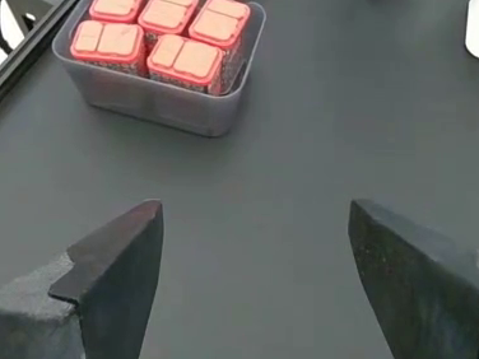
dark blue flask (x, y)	dark blue flask not visible
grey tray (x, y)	(167, 110)
